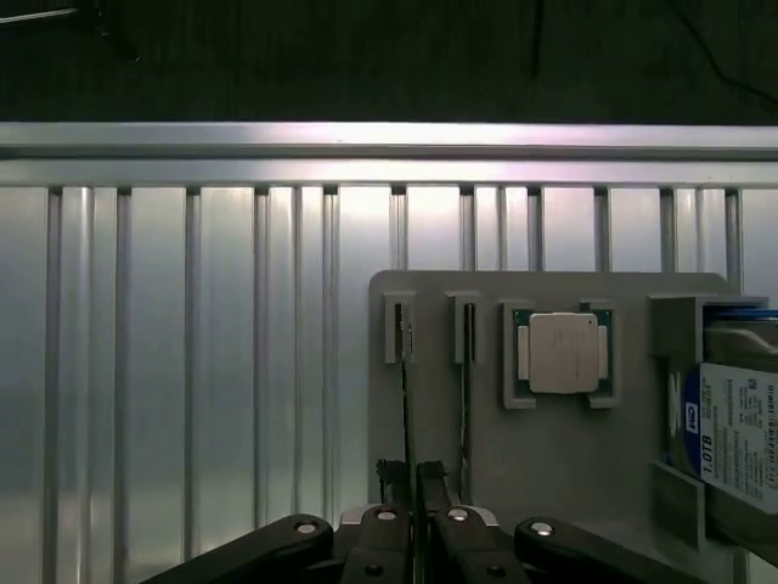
is the square silver processor chip over 0.9 in wide Answer: yep
Range to the square silver processor chip? Answer: 10.2 in
